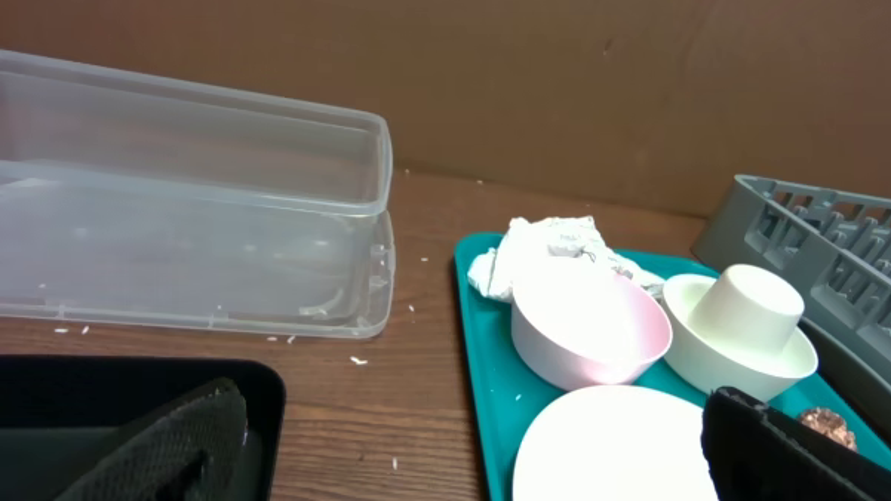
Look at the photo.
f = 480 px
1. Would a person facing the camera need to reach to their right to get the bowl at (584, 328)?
no
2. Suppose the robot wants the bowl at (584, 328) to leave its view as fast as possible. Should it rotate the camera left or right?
left
